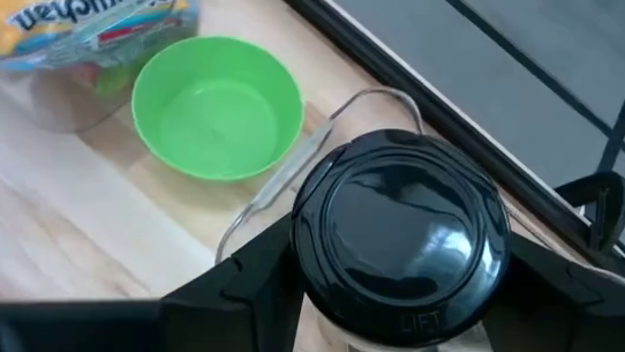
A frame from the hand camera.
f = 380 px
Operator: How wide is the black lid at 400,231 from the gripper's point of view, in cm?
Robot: About 4.3 cm.
